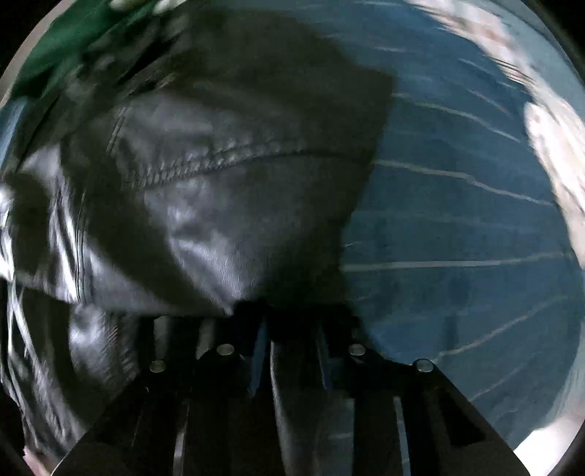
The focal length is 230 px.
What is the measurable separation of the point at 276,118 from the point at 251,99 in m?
0.019

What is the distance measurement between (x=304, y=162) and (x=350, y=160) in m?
0.022

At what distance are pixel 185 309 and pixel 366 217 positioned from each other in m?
0.094

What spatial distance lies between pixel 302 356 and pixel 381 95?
14.2cm

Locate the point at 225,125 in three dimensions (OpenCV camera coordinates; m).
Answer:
(-0.032, -0.057, 0.091)

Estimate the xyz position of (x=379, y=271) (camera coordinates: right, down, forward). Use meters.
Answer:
(0.040, 0.012, 0.098)

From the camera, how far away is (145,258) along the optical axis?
0.303 ft

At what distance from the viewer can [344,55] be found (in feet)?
0.331

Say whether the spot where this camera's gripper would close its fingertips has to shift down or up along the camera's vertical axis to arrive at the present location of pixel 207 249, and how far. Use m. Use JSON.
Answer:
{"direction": "up", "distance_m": 0.035}

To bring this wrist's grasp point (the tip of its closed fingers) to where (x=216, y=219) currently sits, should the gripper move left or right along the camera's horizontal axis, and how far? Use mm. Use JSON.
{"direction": "left", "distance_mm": 35}

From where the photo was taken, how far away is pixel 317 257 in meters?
0.096

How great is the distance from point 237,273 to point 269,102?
8.4 centimetres

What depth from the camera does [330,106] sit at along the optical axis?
0.098 metres

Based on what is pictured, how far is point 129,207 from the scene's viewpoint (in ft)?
0.301

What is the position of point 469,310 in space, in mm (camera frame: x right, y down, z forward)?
(106, 39, 101)

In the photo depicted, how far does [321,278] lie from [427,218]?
0.063 m

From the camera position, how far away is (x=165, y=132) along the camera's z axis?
0.091m

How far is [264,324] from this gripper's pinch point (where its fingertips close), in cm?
4.3

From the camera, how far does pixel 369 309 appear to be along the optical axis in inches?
3.81

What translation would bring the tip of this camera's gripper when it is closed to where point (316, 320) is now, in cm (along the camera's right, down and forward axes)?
(0.8, -0.6, -4.0)

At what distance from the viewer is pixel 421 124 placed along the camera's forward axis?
10.2 cm

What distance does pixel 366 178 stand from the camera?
0.099m
